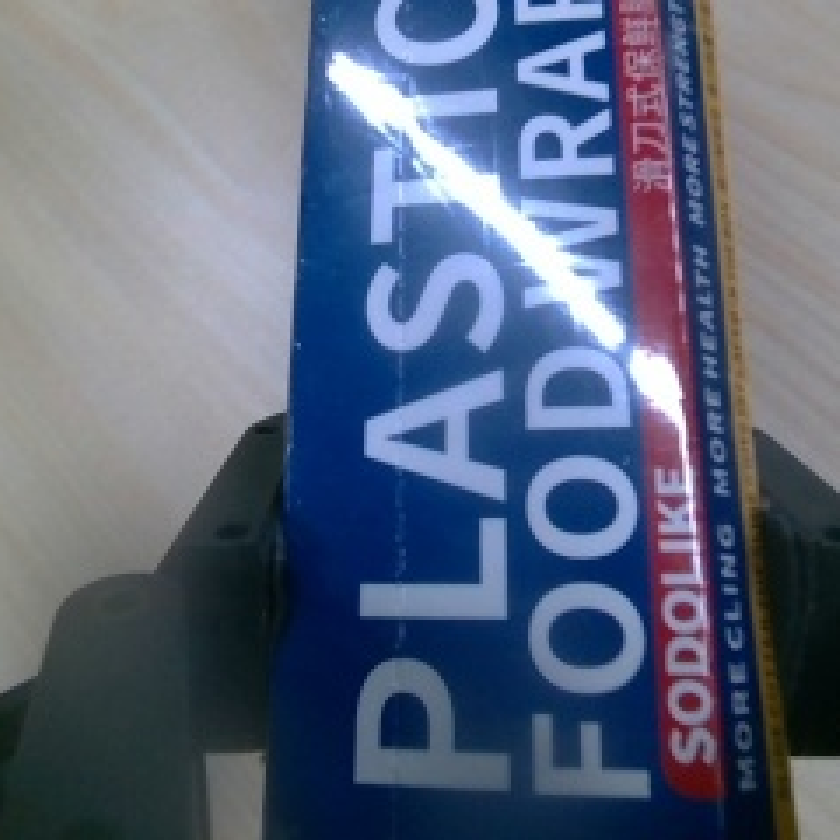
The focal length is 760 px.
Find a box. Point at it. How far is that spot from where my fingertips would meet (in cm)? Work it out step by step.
Where the fingertips would meet: pixel (489, 463), depth ≈ 11.2 cm
Box: pixel (512, 351), depth ≈ 6.8 cm
Ahead = object depth − fingertip depth = 6.8 − 11.2 = -4.4 cm
Right of the fingertips ≈ -0.1 cm
Down from the fingertips ≈ -1.3 cm
Straight-line distance = √(ahead² + right² + down²) = √((-4.4)² + (-0.1)² + (-1.3)²) = 4.6 cm
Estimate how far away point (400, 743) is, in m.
0.060
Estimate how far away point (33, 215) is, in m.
0.200
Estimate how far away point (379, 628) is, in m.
0.063
